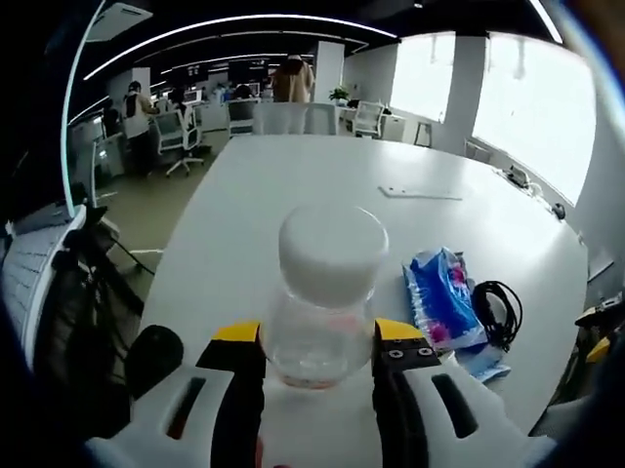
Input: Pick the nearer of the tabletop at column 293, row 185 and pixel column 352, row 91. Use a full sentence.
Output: Checking the tabletop at column 293, row 185 against pixel column 352, row 91, the one with less depth is the tabletop at column 293, row 185.
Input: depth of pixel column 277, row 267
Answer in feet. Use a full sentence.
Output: Relative to the camera, pixel column 277, row 267 sits at a depth of 0.9 feet.
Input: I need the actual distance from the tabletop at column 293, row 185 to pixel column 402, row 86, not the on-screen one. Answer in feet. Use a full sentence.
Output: The real-world distance between the tabletop at column 293, row 185 and pixel column 402, row 86 is approximately 14.7 feet.
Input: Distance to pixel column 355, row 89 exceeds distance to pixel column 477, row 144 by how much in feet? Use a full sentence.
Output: Measured from the camera, pixel column 355, row 89 sits behind pixel column 477, row 144 by 9.0 feet.
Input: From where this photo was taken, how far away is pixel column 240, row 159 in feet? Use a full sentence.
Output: Pixel column 240, row 159 has a depth from the camera of 1.9 feet.
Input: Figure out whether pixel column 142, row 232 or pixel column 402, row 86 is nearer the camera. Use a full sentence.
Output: Looking at pixel column 402, row 86 and pixel column 142, row 232, what sits nearer the lens is pixel column 142, row 232.
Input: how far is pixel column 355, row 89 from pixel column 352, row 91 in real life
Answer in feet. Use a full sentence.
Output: From pixel column 352, row 91 to pixel column 355, row 89 it is 0.5 feet.
